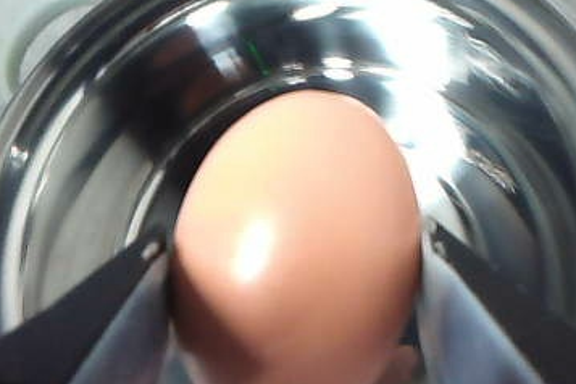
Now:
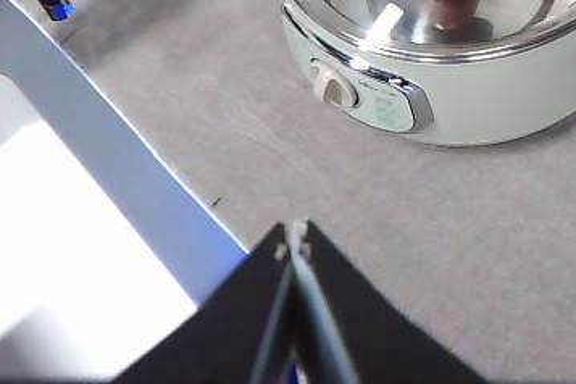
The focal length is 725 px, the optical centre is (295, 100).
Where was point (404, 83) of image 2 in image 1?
out of view
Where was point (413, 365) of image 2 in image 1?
on the gripper
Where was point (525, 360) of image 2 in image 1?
out of view
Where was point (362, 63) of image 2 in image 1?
out of view
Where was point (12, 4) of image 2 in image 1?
out of view
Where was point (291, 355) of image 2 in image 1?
on the gripper
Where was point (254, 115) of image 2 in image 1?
out of view
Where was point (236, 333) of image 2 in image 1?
on the gripper
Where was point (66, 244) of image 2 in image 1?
out of view
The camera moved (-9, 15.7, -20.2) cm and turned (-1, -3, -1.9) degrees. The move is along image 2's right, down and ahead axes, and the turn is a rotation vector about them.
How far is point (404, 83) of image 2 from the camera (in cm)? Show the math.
Match in image 1: out of view, so can't triangulate
Estimated depth ~ 42.2 cm
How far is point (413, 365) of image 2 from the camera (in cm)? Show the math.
Match in image 1: it moves with the camera, so can't triangulate
Estimated depth ~ 8.2 cm
